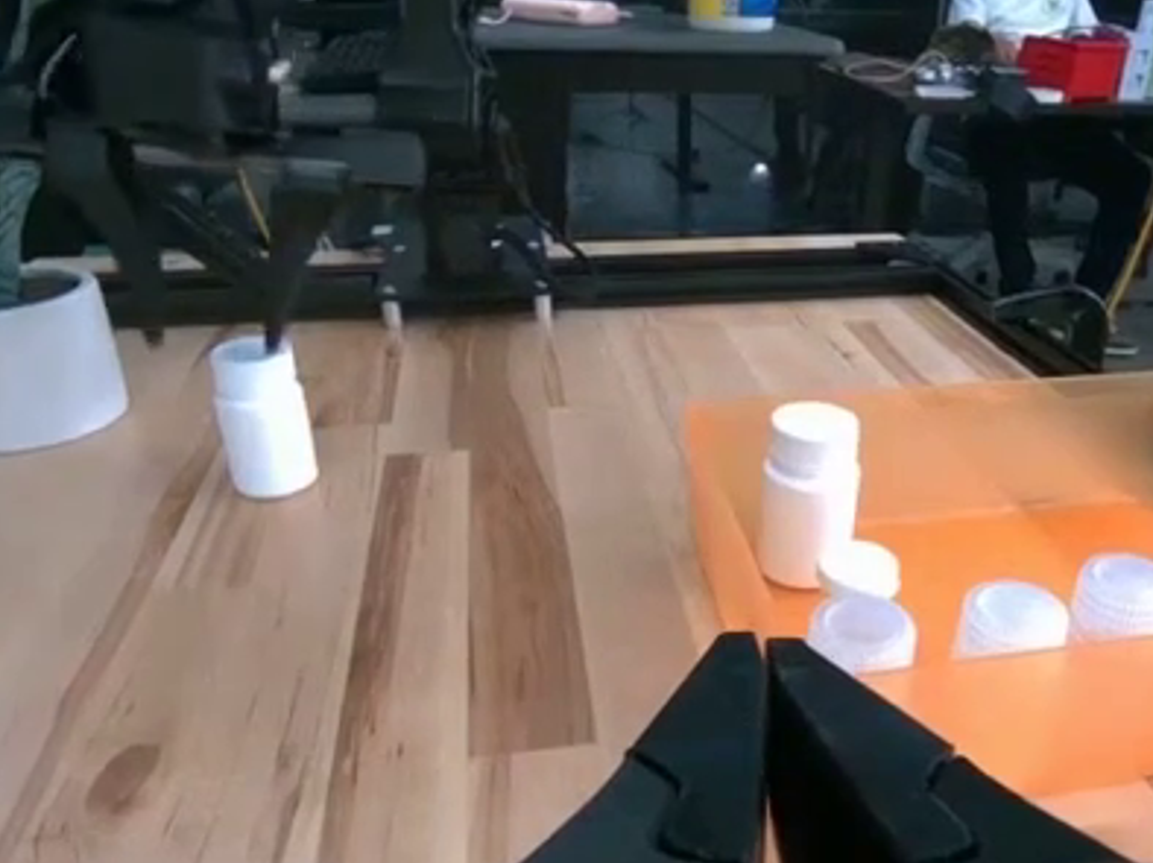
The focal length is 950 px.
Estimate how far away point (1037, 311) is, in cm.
68.3
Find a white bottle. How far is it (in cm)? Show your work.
Pixel: (261, 405)
Edges: (246, 336), (280, 497)
Size in the image = sqrt((280 - 246)**2 + (497 - 336)**2) = 165 px
Real size ~ 7.8 cm
Distance from the camera = focal length * real size / size in the image = 950 * 7.8 / 165 = 44.9 cm
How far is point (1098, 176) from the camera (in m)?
2.764
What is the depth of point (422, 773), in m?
0.314
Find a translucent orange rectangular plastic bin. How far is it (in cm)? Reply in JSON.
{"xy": [1028, 475], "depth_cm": 45.9}
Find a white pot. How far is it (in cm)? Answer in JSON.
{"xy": [13, 370], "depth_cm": 47.8}
